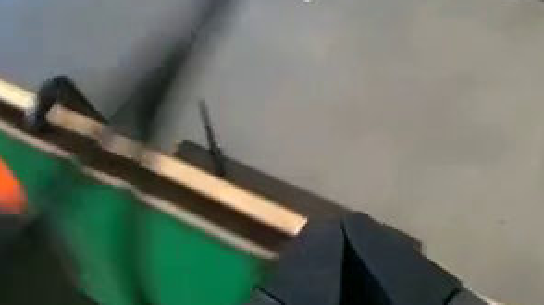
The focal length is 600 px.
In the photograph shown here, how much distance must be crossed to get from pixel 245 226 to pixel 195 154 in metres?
0.477

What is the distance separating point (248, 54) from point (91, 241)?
130.1 cm

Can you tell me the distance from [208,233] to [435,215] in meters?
0.998

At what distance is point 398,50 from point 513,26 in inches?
13.73

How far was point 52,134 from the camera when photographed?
0.670 metres

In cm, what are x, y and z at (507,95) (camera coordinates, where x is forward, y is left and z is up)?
(161.7, -64.9, 15.8)

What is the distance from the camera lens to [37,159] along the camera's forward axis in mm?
659

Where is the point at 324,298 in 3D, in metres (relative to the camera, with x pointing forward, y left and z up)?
(0.071, -0.006, -0.017)

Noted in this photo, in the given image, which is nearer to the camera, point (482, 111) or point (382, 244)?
point (382, 244)

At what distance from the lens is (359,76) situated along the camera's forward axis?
5.650 feet

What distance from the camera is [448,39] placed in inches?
68.84

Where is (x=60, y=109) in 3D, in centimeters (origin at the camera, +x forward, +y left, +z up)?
(67.9, 23.8, 4.8)

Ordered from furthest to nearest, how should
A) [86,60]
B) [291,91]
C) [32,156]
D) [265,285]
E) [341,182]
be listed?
[86,60] > [291,91] > [341,182] > [32,156] > [265,285]

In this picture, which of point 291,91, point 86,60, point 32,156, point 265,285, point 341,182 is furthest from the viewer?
point 86,60

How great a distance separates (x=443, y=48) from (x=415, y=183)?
0.460 meters

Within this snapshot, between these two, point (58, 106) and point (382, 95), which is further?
point (382, 95)

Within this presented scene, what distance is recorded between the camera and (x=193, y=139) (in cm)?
169.3

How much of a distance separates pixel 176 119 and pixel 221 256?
1.208 meters

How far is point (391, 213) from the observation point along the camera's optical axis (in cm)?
148.4

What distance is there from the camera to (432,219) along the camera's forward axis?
1.459 m

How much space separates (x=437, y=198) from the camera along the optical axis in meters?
1.486

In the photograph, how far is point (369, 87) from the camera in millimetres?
1696

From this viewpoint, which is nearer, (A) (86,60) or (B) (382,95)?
(B) (382,95)
